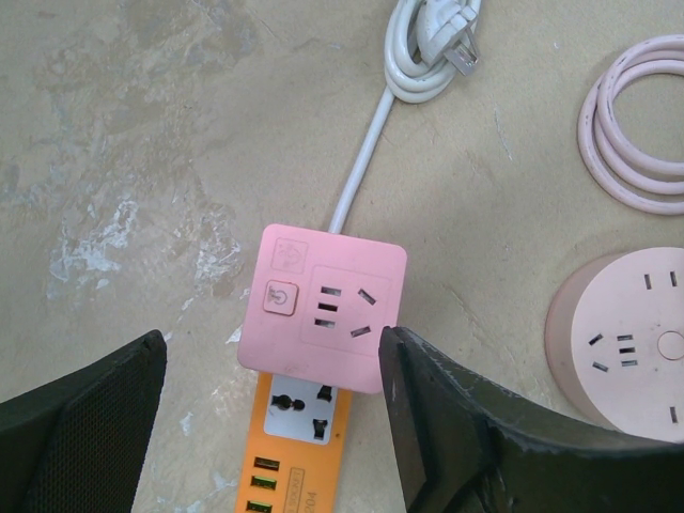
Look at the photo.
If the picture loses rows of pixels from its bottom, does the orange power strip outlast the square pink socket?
no

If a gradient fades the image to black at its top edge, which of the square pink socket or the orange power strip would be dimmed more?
the square pink socket

